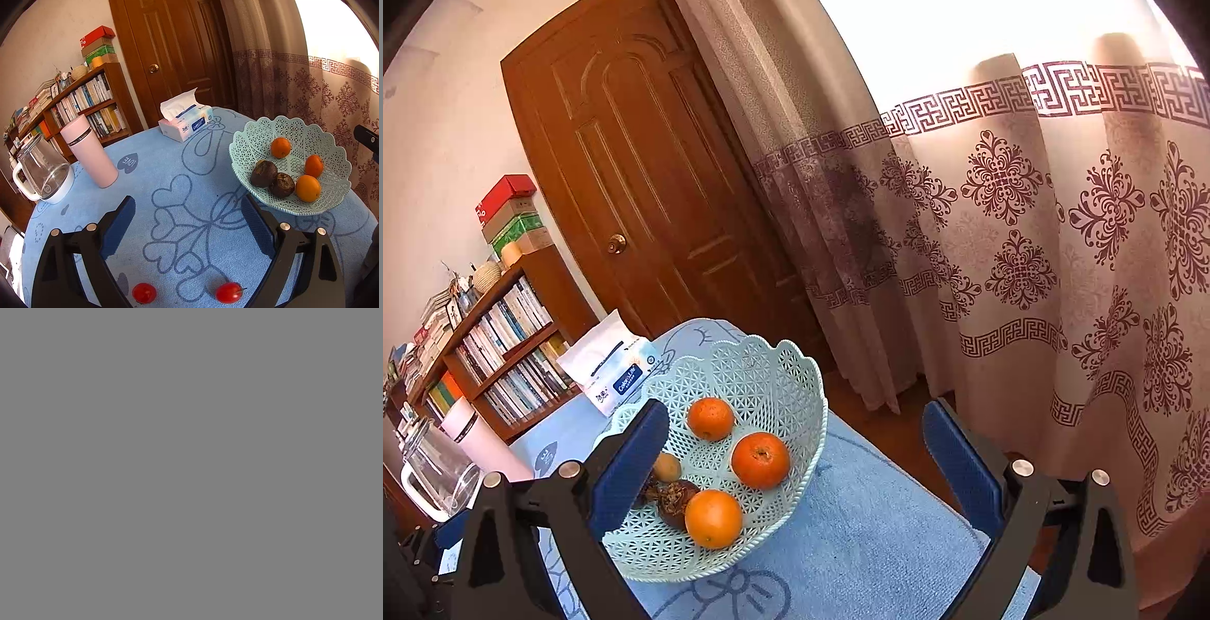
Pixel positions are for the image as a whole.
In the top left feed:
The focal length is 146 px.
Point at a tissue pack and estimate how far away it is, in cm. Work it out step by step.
Pixel: (186, 122)
Edges: (170, 98), (195, 132)
Span in the image = sqrt((195 - 170)**2 + (132 - 98)**2) = 42 px
Physical span ~ 10.6 cm
Depth = focal length * physical span / span in the image = 146 * 10.6 / 42 = 36.8 cm
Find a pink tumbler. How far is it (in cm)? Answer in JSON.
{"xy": [89, 151], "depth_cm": 24.2}
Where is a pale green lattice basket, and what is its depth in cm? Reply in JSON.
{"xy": [251, 147], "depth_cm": 25.4}
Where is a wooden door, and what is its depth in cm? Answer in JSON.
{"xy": [175, 47], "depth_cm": 86.5}
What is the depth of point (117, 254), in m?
0.163
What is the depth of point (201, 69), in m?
0.982
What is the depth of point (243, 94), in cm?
85.3
